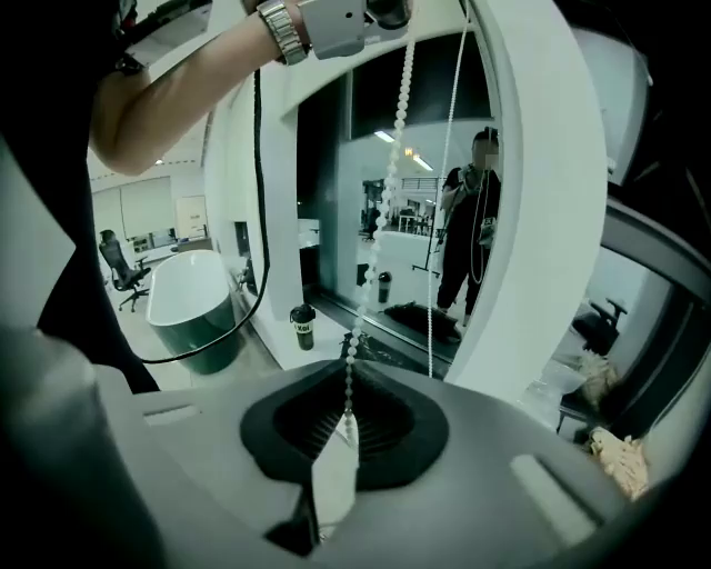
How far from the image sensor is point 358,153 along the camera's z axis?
0.835 m

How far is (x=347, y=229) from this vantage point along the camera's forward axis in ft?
3.198

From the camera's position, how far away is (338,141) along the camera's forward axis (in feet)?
2.477

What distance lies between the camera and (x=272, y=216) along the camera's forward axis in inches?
25.31

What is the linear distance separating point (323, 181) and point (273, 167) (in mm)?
374

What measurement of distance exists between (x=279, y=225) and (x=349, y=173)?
494 mm

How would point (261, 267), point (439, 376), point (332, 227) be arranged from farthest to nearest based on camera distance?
point (332, 227)
point (261, 267)
point (439, 376)

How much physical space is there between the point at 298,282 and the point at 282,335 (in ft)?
0.889

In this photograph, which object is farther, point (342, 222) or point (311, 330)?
point (342, 222)

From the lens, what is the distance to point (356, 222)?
100.4cm

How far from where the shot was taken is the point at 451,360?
536 mm

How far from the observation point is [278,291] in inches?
30.33

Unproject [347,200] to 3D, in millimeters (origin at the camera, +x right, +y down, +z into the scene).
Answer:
(-44, -450, 905)

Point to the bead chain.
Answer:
(349,390)

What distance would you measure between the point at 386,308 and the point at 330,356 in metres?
0.447

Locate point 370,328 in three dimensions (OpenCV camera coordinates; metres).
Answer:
(0.070, 0.222, 0.739)

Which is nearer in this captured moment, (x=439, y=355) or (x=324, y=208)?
(x=439, y=355)

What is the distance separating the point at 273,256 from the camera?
27.73 inches

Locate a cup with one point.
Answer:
(299,326)
